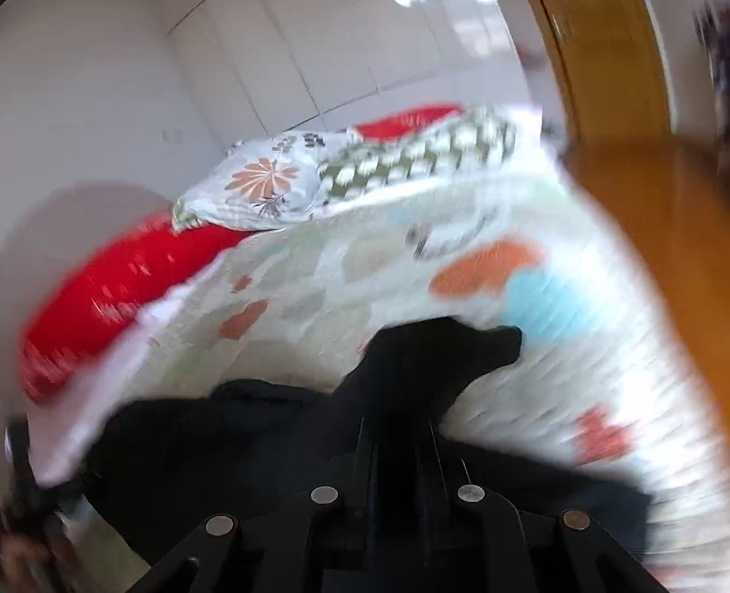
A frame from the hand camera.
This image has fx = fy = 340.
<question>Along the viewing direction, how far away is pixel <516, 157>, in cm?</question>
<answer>66.0 centimetres.</answer>
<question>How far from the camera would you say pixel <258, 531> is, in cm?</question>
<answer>6.0 centimetres.</answer>
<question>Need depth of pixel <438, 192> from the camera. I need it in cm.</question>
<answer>58.9 centimetres.</answer>
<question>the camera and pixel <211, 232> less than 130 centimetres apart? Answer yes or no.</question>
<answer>Yes.</answer>
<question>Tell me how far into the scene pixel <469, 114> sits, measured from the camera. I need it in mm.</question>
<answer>596 millimetres.</answer>
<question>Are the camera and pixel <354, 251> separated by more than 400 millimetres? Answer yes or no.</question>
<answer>Yes.</answer>
